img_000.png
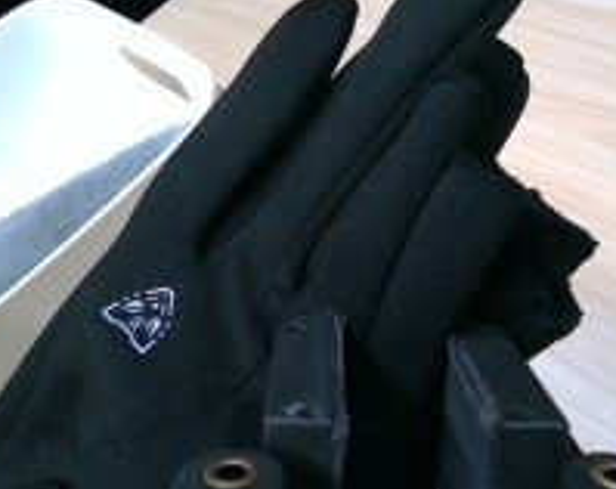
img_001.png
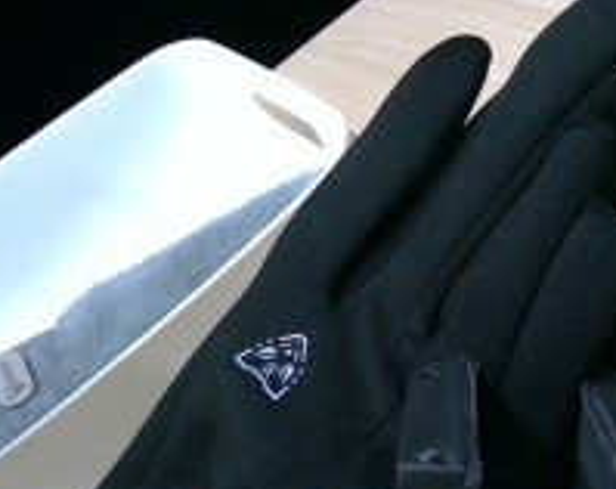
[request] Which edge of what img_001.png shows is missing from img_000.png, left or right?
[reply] left
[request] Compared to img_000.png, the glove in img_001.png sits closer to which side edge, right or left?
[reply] right
